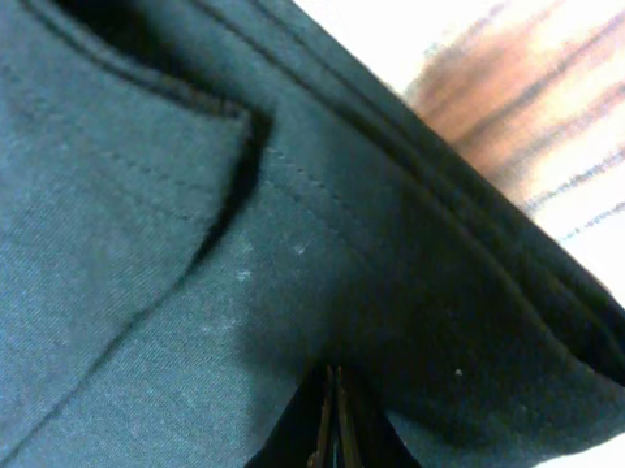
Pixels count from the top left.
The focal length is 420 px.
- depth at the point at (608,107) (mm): 67
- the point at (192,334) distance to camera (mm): 101
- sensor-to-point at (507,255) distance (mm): 78
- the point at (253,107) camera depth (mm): 81
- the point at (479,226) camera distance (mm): 78
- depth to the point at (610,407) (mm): 79
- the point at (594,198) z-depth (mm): 72
